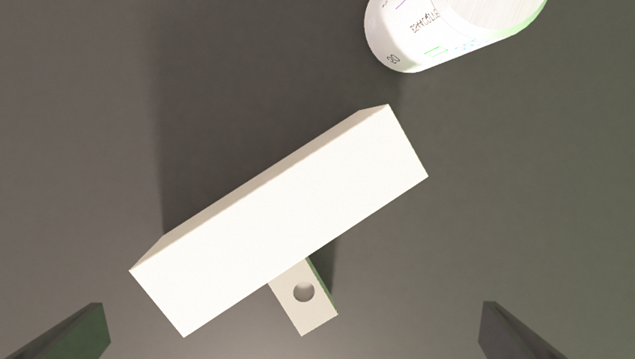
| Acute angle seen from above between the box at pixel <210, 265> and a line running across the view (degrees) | 32 |
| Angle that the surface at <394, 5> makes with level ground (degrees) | 90 |
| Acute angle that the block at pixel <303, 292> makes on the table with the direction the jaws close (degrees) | 62 |
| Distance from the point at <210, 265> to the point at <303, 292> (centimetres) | 9 |
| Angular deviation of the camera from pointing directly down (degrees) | 12 |
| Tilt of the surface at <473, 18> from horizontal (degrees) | 0 |
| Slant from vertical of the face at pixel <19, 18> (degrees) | 90 |
